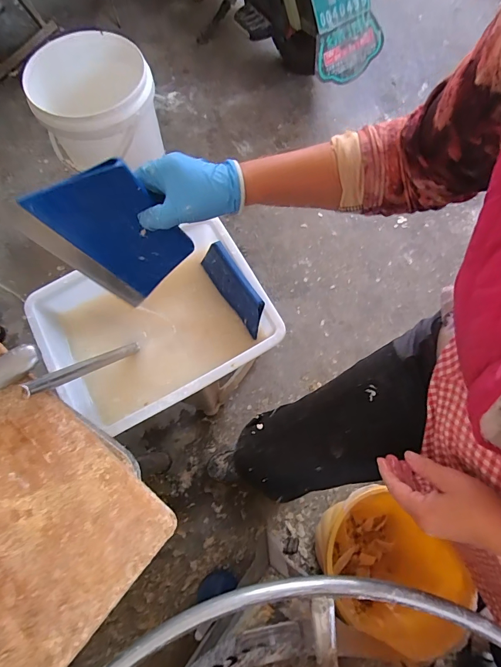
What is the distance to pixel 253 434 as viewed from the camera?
0.502 metres

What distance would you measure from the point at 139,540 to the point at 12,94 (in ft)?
5.817

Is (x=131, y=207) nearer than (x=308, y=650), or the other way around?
(x=131, y=207)

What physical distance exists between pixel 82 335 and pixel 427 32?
1.616 metres

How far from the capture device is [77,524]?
36.7 centimetres

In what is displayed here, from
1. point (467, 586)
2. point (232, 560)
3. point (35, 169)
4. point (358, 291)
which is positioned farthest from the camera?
point (35, 169)

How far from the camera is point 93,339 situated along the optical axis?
0.646 meters

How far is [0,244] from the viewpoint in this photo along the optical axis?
113.3cm

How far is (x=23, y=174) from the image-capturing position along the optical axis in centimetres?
126.7

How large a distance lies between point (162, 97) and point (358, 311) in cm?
106.0

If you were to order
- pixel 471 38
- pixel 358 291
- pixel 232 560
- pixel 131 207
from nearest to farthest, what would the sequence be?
pixel 131 207 < pixel 232 560 < pixel 358 291 < pixel 471 38

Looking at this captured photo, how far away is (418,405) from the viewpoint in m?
0.434

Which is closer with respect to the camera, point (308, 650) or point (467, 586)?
point (308, 650)

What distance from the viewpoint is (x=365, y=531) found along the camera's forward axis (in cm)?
80.7

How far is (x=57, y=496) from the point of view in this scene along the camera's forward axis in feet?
1.232

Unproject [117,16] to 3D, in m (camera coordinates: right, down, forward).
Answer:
(-0.564, -1.348, 1.534)

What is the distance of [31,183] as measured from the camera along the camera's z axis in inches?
49.89

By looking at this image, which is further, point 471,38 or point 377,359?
point 471,38

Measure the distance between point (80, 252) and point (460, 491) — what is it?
1.530 feet

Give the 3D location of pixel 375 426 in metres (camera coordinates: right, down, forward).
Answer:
(0.154, 0.115, 0.443)

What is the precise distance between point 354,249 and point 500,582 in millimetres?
825

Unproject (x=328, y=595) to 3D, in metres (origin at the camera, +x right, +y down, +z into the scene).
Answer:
(0.079, 0.265, 0.366)

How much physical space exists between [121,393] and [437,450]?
0.477m
